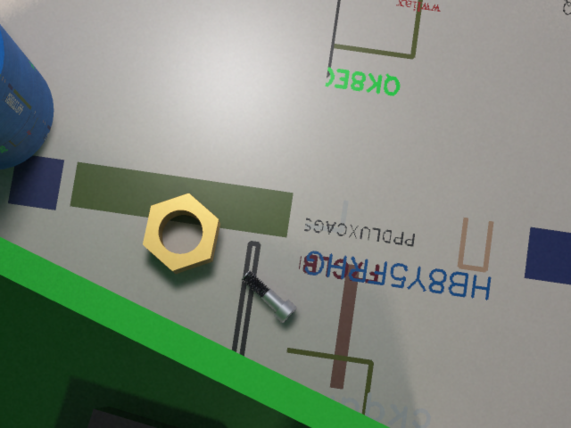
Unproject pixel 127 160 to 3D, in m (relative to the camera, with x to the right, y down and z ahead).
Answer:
(-0.092, -0.031, 0.694)

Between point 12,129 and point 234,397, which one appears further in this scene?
point 234,397

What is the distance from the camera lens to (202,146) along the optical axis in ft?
2.280

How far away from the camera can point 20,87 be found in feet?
2.000

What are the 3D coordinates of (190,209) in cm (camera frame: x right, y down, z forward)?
(-5.3, -0.3, 66.9)

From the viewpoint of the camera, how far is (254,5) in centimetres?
70.6

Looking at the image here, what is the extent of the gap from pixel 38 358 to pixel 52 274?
0.736ft

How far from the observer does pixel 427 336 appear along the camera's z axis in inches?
26.75

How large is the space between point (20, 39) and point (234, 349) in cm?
22.0

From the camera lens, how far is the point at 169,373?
67.4 cm

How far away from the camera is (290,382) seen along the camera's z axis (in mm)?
458

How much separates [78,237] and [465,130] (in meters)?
0.232

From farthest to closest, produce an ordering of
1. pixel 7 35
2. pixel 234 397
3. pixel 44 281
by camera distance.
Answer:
pixel 234 397
pixel 7 35
pixel 44 281

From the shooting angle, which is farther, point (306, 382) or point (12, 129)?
point (306, 382)

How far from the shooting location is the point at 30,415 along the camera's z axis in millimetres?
671

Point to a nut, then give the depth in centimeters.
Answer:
(171, 211), 66.9 centimeters

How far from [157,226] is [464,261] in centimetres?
17.5

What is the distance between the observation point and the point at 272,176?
0.692 m
